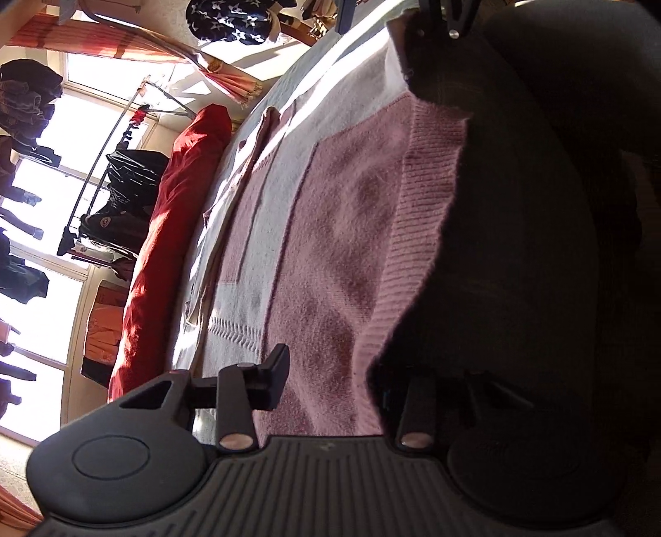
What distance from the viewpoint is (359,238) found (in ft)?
0.60

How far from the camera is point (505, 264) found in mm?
122

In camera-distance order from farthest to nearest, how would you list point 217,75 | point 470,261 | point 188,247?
point 217,75 > point 188,247 > point 470,261

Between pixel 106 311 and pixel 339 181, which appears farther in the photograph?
pixel 106 311

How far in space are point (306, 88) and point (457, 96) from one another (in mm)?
322

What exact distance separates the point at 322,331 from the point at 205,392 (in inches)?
3.79

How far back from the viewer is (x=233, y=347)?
11.63 inches

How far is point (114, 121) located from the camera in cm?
212.0

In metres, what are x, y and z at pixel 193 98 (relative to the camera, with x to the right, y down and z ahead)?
(-1.094, -1.476, 2.034)

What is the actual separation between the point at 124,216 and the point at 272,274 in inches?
62.93

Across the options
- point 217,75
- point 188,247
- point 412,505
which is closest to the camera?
point 412,505

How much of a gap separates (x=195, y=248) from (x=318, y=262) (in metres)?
0.60

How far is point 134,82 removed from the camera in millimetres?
1894

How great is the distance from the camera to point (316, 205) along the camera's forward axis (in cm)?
23.6

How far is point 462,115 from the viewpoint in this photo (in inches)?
6.23

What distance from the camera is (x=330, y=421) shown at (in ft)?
0.52

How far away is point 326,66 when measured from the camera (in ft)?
1.25

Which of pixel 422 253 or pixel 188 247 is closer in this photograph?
pixel 422 253

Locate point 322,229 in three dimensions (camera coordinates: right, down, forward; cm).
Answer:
(-0.3, -3.5, 22.0)

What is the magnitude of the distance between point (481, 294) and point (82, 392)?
9.049 feet

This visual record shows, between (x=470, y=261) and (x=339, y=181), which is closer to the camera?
(x=470, y=261)

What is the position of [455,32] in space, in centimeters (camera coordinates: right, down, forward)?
(8.8, -17.0, 14.7)

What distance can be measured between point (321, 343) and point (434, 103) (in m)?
0.18
